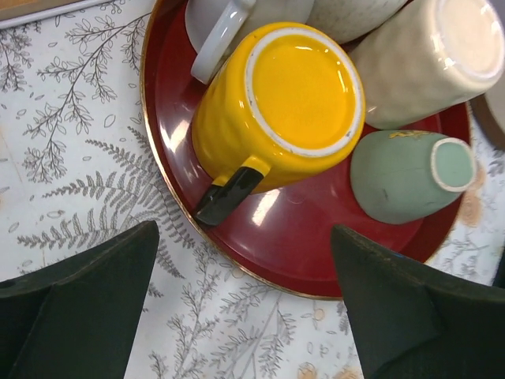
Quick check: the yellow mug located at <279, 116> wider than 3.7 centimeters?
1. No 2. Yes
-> 2
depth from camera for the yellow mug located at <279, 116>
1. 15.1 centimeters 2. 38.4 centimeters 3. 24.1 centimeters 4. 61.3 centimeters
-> 1
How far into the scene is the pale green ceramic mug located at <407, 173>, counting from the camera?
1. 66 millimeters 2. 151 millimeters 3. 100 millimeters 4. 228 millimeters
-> 4
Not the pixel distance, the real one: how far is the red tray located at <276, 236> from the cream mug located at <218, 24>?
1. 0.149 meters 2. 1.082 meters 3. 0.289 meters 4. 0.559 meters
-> 1
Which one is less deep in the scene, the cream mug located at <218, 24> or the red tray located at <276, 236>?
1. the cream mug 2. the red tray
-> 1
